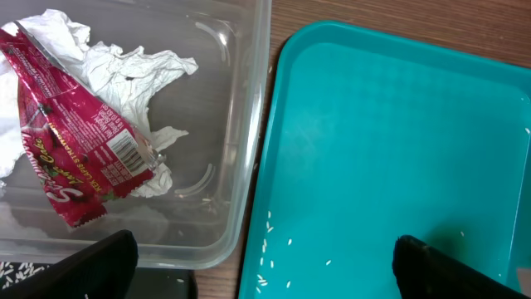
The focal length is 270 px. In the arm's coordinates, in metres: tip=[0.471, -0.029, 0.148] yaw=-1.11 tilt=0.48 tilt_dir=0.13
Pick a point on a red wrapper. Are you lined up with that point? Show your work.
Red wrapper: at (81, 142)
Going straight down, the gripper lands at: (248, 213)
Gap right in the picture ≈ -0.109 m
Gap up in the picture ≈ 0.039 m
Picture right, in the arm's axes = (cos(yaw), sin(yaw)) = (cos(-1.11), sin(-1.11)) = (0.445, -0.896)
Picture up, in the arm's axes = (-sin(yaw), cos(yaw)) = (0.896, 0.445)
Move = gap right × picture right + gap up × picture up = -0.109 × (0.445, -0.896) + 0.039 × (0.896, 0.445) = (-0.014, 0.115) m
New position = tip + move = (0.471, -0.029) + (-0.014, 0.115) = (0.457, 0.086) m
Distance to move = √((-0.014)² + 0.115²) = 0.116 m
Lined up (within 0.02 m)? 0.116 ≥ 0.02, so no
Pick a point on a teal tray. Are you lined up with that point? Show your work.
Teal tray: at (395, 154)
Going straight down, the gripper lands at: (248, 213)
Gap right in the picture ≈ 0.157 m
Gap up in the picture ≈ 0.030 m
Picture right, in the arm's axes = (cos(yaw), sin(yaw)) = (cos(-1.11), sin(-1.11)) = (0.445, -0.896)
Picture up, in the arm's axes = (-sin(yaw), cos(yaw)) = (0.896, 0.445)
Move = gap right × picture right + gap up × picture up = 0.157 × (0.445, -0.896) + 0.030 × (0.896, 0.445) = (0.097, -0.127) m
New position = tip + move = (0.471, -0.029) + (0.097, -0.127) = (0.568, -0.156) m
Distance to move = √(0.097² + (-0.127)²) = 0.160 m
Lined up (within 0.02 m)? 0.160 ≥ 0.02, so no
